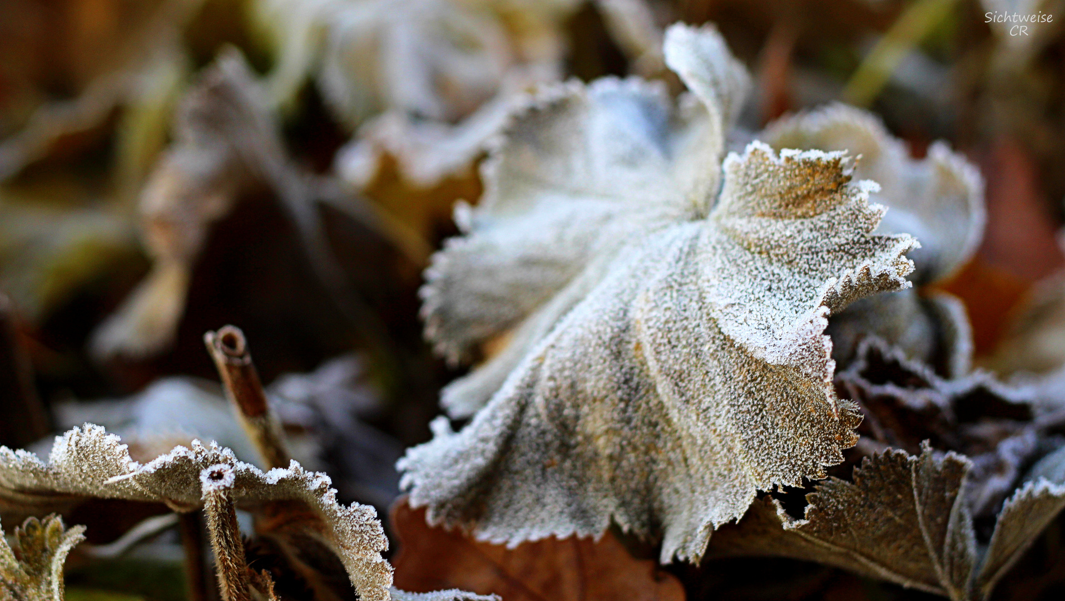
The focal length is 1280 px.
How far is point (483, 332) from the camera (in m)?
0.201
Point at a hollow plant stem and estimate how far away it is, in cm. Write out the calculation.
Location: (247, 393)
Edge pixels: (218, 329), (280, 467)
Apparent size = sqrt((280 - 218)^2 + (467 - 329)^2) = 151 px
Real size ≈ 2.1 cm
Depth = focal length * real size / apparent size = 1280 * 2.1 / 151 = 17.8 cm
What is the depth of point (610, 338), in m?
0.173
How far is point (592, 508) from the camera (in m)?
0.175
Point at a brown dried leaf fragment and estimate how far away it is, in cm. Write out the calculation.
Location: (643, 315)
Edge pixels: (503, 541), (746, 77)
Apparent size = sqrt((746 - 503)^2 + (541 - 77)^2) = 524 px
Real size ≈ 7.2 cm
Depth = focal length * real size / apparent size = 1280 * 7.2 / 524 = 17.6 cm
